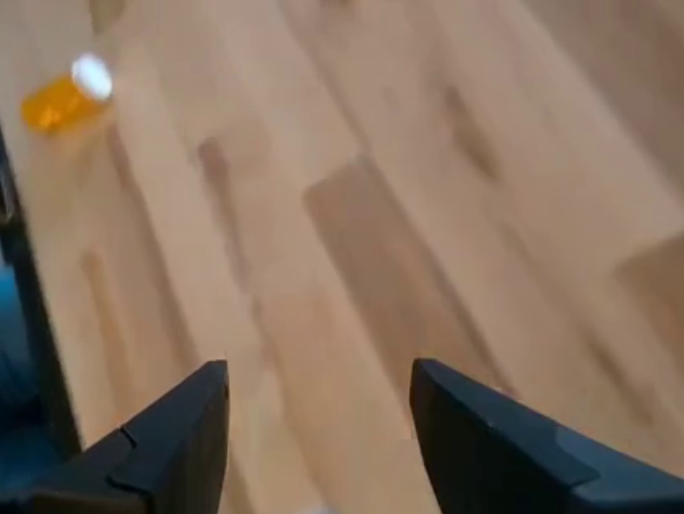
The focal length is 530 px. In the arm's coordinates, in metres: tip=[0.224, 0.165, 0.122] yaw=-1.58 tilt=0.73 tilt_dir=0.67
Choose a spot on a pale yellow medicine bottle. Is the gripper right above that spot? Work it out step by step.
Pale yellow medicine bottle: at (70, 101)
Where the gripper would land: (456, 385)
Gap right in the picture: about -0.232 m
Gap up in the picture: about 0.185 m
Picture right, in the arm's axes = (cos(yaw), sin(yaw)) = (cos(-1.58), sin(-1.58)) = (-0.009, -1.000)
Picture up, in the arm's axes = (-sin(yaw), cos(yaw)) = (1.000, -0.009)
Move = gap right * picture right + gap up * picture up = -0.232 * (-0.009, -1.000) + 0.185 * (1.000, -0.009) = (0.187, 0.230) m
New position = tip + move = (0.224, 0.165) + (0.187, 0.230) = (0.411, 0.395) m
Distance to move = sqrt(0.187^2 + 0.230^2) = 0.296 m
Lined up (within 0.02 m)? 0.296 >= 0.02, so no
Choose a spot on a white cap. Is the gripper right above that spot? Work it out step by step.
White cap: at (93, 78)
Where the gripper would land: (456, 385)
Gap right in the picture: about -0.204 m
Gap up in the picture: about 0.189 m
Picture right, in the arm's axes = (cos(yaw), sin(yaw)) = (cos(-1.58), sin(-1.58)) = (-0.009, -1.000)
Picture up, in the arm's axes = (-sin(yaw), cos(yaw)) = (1.000, -0.009)
Move = gap right * picture right + gap up * picture up = -0.204 * (-0.009, -1.000) + 0.189 * (1.000, -0.009) = (0.191, 0.202) m
New position = tip + move = (0.224, 0.165) + (0.191, 0.202) = (0.415, 0.367) m
Distance to move = sqrt(0.191^2 + 0.202^2) = 0.278 m
Lined up (within 0.02 m)? 0.278 >= 0.02, so no
